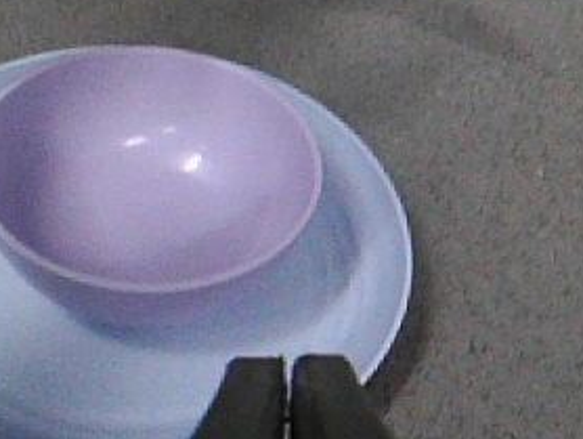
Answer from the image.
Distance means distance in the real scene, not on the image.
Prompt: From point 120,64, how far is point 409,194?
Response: About 5.6 inches apart.

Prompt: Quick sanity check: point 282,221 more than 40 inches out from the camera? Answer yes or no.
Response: No.

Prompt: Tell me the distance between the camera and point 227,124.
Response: It's roughly 18.0 inches from the lens.

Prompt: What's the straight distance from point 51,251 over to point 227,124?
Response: Roughly 3.8 inches in a straight line.

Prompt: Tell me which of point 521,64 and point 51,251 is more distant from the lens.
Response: Point 521,64, I'd say.

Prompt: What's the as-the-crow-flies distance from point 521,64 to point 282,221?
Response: ~8.2 inches

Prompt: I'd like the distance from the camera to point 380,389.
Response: 15.7 inches.

